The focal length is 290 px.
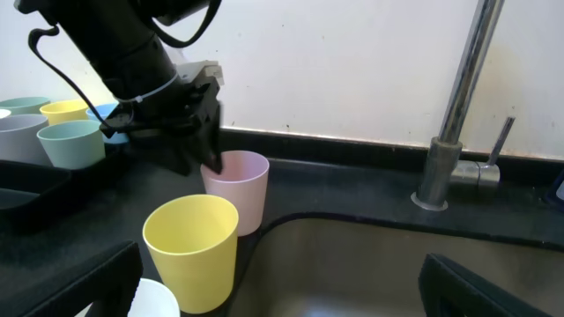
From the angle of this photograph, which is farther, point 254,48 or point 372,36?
point 254,48

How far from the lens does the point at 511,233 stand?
363mm

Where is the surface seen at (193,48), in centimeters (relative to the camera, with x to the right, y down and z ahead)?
(-14.6, -18.9, 48.3)

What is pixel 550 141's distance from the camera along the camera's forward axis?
1.487 feet

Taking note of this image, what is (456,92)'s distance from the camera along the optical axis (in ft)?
1.146

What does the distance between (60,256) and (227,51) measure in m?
0.362

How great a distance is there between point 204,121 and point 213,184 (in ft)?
0.227

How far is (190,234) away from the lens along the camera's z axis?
27.7cm

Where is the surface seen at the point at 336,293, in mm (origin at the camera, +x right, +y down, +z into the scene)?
(67, 159, 346)

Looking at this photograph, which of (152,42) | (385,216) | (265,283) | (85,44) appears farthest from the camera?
(385,216)

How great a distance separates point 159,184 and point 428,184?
39.7cm

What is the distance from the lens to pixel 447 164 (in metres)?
0.372

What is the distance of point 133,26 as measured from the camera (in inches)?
8.14

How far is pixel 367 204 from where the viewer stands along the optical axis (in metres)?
0.414

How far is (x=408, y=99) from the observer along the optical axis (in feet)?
1.499

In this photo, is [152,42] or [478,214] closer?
[152,42]

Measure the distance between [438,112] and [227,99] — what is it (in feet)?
1.150

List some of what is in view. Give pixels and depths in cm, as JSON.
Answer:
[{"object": "chrome tap", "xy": [466, 105], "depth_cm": 35.1}]
